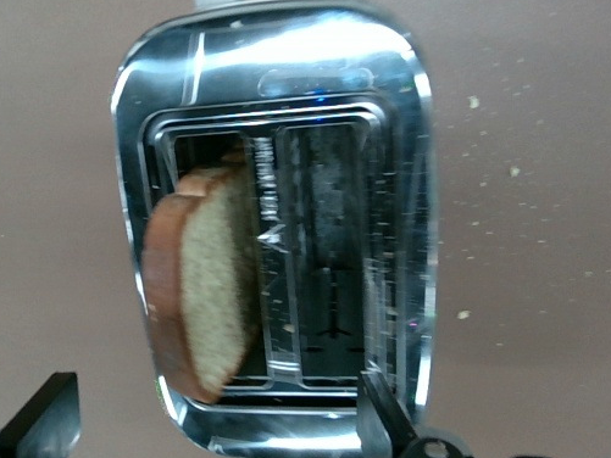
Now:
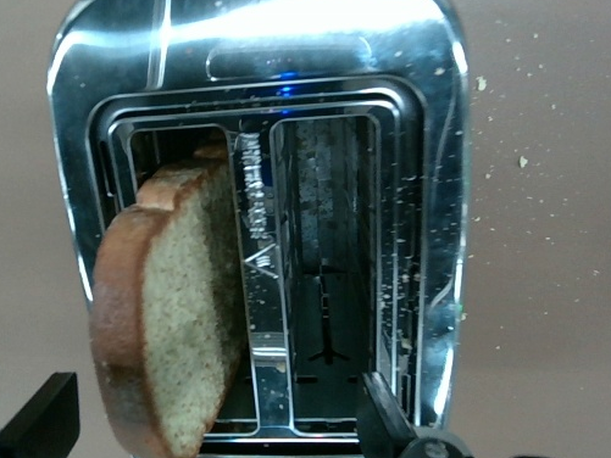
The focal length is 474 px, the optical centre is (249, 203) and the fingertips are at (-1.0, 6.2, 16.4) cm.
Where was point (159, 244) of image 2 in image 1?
[193, 219]
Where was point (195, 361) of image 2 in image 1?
[219, 318]
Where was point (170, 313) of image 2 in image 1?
[200, 274]
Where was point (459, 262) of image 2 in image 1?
[432, 242]
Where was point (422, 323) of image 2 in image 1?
[403, 291]
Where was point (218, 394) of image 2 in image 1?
[239, 353]
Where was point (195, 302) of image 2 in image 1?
[220, 271]
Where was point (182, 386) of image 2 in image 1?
[209, 335]
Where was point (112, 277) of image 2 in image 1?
[158, 241]
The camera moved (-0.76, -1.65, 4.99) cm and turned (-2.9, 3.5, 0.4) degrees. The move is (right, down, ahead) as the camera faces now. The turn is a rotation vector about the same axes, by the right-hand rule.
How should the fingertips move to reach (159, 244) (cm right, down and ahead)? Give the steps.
Match in image 1: (193, 219)
Lens distortion: small
Without the rotation = (193, 219) rotated by (2.9, -3.5, -0.4) degrees = (163, 196)
Disparity in y = 196 − 244 = -48 px
Pixels from centre = 196 − 203 = -7 px
Depth = (focal length × move down − pixels from centre × move ahead) ÷ disparity = (474 × (-1.65) − (-7) × 4.99) ÷ (-48) = (-782.1 − (-34.93)) ÷ (-48) = -747.17 ÷ (-48) = 15.6 cm
Right of the camera = (x − centre x) × depth ÷ focal length = (159 − 249) × 15.6 ÷ 474 = -3.0 cm
Down from the camera = (y − centre y) × depth ÷ focal length = (244 − 203) × 15.6 ÷ 474 = 1.3 cm
Offset = (right, down, depth) − fingertips = (-3.0, 1.3, 15.6) − (-1.0, 6.2, 16.4) = (-2.0, -4.9, -0.8) cm
Between the fingers? no
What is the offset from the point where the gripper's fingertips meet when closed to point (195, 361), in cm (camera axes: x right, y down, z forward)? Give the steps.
Match in image 1: (219, 318)
Lens distortion: small
Without the rotation = (219, 318) rotated by (2.9, -3.5, -0.4) degrees = (191, 294)
Disparity in y = 294 − 361 = -67 px
Pixels from centre = 294 − 203 = 91 px
Depth = (focal length × move down − pixels from centre × move ahead) ÷ disparity = (474 × (-1.65) − 91 × 4.99) ÷ (-67) = (-782.1 − 454.09) ÷ (-67) = -1236.19 ÷ (-67) = 18.5 cm
Right of the camera = (x − centre x) × depth ÷ focal length = (195 − 249) × 18.5 ÷ 474 = -2.1 cm
Down from the camera = (y − centre y) × depth ÷ focal length = (361 − 203) × 18.5 ÷ 474 = 6.2 cm
Offset = (right, down, depth) − fingertips = (-2.1, 6.2, 18.5) − (-1.0, 6.2, 16.4) = (-1.1, 0.0, 2.1) cm
Between the fingers? no
